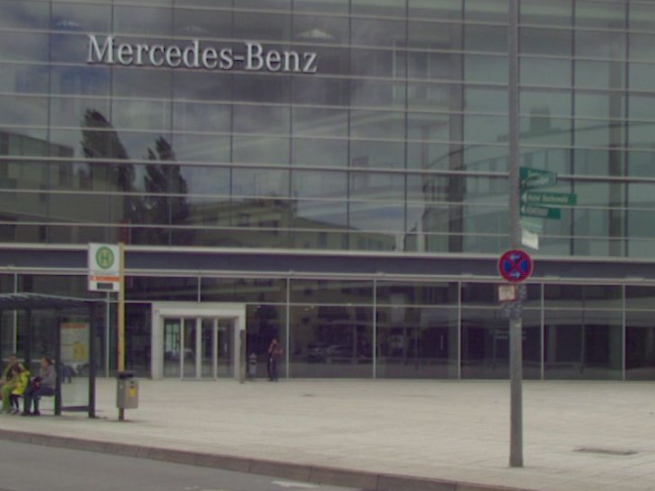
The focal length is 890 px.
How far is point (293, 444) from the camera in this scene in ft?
35.9

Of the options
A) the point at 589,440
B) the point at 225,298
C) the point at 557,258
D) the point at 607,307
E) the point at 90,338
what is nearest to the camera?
the point at 589,440

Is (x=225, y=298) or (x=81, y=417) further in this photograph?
(x=225, y=298)

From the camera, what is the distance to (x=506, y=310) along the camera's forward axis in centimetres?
6186

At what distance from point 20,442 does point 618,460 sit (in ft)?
25.4

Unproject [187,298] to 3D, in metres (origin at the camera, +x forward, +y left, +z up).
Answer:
(34.73, 5.51, -2.04)

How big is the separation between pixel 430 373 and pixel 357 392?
1017 centimetres

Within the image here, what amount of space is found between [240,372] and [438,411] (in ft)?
52.9

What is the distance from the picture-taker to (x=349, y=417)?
15831 millimetres

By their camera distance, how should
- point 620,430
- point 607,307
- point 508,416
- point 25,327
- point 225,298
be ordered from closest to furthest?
point 620,430 < point 508,416 < point 25,327 < point 225,298 < point 607,307

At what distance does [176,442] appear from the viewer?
1216cm

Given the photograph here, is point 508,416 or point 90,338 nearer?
point 508,416

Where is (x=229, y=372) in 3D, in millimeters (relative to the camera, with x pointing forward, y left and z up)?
(32404, 3602, -4508)

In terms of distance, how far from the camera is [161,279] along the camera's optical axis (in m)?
35.5

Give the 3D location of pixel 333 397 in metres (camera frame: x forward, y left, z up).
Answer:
(21.75, -0.14, -3.62)

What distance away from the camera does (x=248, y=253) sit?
119 ft

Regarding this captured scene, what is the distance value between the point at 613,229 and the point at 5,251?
39.1 metres

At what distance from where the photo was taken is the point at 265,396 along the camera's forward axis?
864 inches

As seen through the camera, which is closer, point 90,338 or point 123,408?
point 123,408

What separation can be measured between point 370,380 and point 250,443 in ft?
59.5

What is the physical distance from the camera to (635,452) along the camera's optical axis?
10.8m

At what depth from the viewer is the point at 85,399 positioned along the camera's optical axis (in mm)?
19761

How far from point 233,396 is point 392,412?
6081mm
